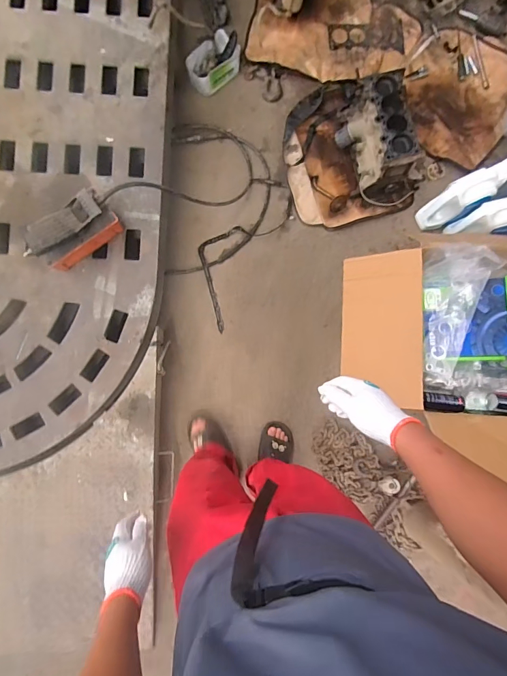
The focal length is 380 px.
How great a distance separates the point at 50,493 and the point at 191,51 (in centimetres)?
169.2

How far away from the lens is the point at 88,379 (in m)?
1.244

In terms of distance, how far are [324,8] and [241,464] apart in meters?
1.946

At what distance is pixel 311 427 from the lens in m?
1.393

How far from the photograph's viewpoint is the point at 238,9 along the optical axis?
1.578 metres

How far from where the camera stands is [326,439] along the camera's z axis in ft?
4.543

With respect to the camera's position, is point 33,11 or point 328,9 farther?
point 328,9

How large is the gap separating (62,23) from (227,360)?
1260mm

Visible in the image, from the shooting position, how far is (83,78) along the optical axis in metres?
1.280

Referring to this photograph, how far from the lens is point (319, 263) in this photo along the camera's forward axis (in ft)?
4.855

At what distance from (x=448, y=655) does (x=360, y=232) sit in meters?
1.434

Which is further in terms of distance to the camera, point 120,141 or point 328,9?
point 328,9

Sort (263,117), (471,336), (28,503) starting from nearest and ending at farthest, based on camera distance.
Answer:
(471,336) → (28,503) → (263,117)

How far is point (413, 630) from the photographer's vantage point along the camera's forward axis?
0.291 metres

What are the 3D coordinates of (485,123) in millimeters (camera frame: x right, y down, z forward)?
(1012, -935, 1661)

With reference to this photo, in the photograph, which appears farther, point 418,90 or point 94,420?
point 418,90

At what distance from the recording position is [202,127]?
1.515m

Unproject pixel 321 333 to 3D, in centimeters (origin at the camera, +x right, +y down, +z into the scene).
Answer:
(25.9, -1.7, 145.5)

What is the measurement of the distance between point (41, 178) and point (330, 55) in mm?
1256

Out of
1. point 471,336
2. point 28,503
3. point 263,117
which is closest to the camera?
point 471,336

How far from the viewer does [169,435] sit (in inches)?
54.81

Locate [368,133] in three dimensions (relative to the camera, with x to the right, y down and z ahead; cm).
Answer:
(41.7, -74.5, 138.4)

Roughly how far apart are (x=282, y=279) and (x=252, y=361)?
33.2 centimetres
